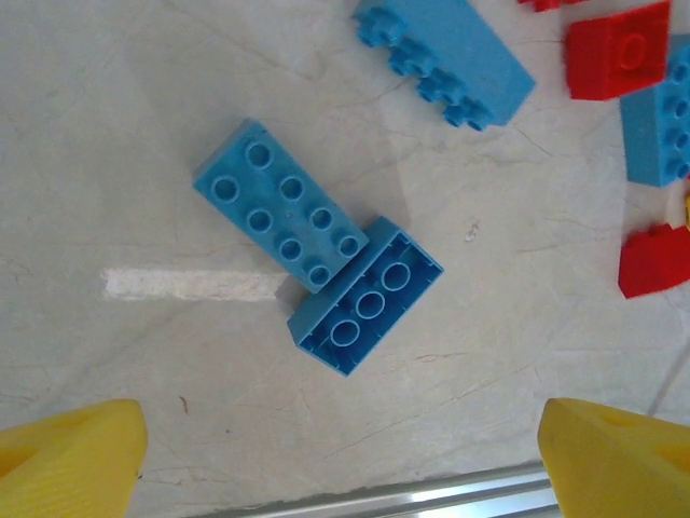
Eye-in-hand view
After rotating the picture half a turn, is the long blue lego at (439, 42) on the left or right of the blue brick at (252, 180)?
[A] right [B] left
[B]
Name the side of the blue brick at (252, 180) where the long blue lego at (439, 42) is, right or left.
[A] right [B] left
[A]
